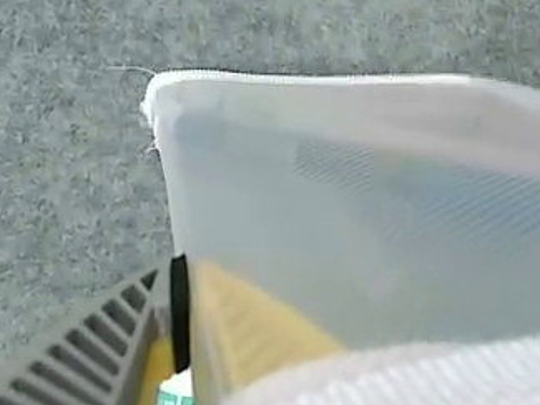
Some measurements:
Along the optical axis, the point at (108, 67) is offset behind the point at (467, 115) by 4.8 cm.
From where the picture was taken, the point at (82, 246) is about 28.1 cm away.
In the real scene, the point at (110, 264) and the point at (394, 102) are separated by 12.0 cm, point to point.
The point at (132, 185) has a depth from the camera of 28.5 cm.
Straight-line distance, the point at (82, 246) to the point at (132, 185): 3.0 cm.
